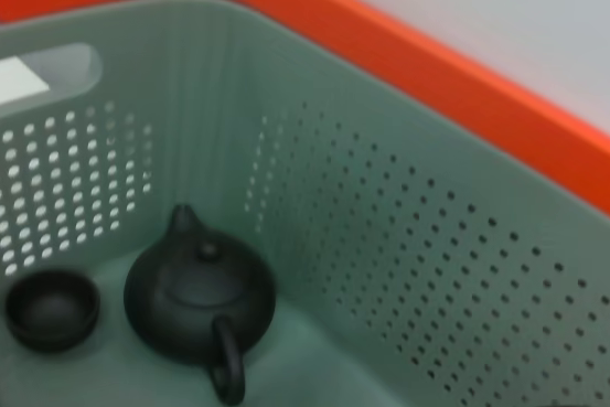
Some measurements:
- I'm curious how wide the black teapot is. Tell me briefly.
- Maybe 8.1 cm.
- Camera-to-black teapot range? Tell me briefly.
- Maybe 34.6 cm.
